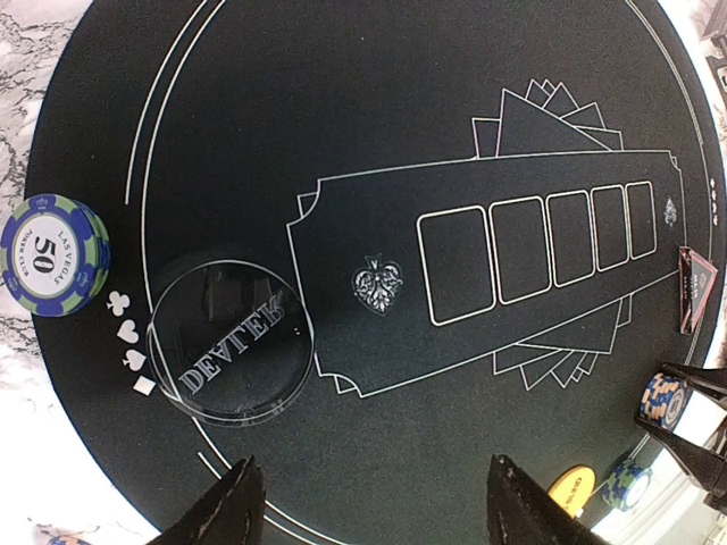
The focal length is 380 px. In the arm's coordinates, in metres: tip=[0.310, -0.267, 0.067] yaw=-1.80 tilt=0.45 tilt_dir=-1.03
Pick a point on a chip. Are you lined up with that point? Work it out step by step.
Chip: at (53, 250)
Where the gripper would land: (327, 398)
Error right in the image ≈ -0.093 m
Error up in the image ≈ 0.064 m
Image right, in the arm's axes = (cos(yaw), sin(yaw)) = (cos(-1.80), sin(-1.80)) = (-0.227, -0.974)
Image up, in the arm's axes = (-sin(yaw), cos(yaw)) = (0.974, -0.227)
Move = error right · image right + error up · image up = -0.093 · (-0.227, -0.974) + 0.064 · (0.974, -0.227) = (0.083, 0.076) m
New position = tip + move = (0.310, -0.267) + (0.083, 0.076) = (0.393, -0.191) m
Distance to move = √(0.083² + 0.076²) = 0.113 m
Lined up (within 0.02 m)? 0.113 ≥ 0.02, so no
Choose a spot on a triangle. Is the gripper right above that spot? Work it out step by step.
Triangle: at (531, 130)
Where the gripper would land: (327, 398)
Error right in the image ≈ 0.100 m
Error up in the image ≈ 0.114 m
Image right, in the arm's axes = (cos(yaw), sin(yaw)) = (cos(-1.80), sin(-1.80)) = (-0.227, -0.974)
Image up, in the arm's axes = (-sin(yaw), cos(yaw)) = (0.974, -0.227)
Move = error right · image right + error up · image up = 0.100 · (-0.227, -0.974) + 0.114 · (0.974, -0.227) = (0.088, -0.123) m
New position = tip + move = (0.310, -0.267) + (0.088, -0.123) = (0.398, -0.390) m
Distance to move = √(0.088² + (-0.123)²) = 0.151 m
Lined up (within 0.02 m)? 0.151 ≥ 0.02, so no
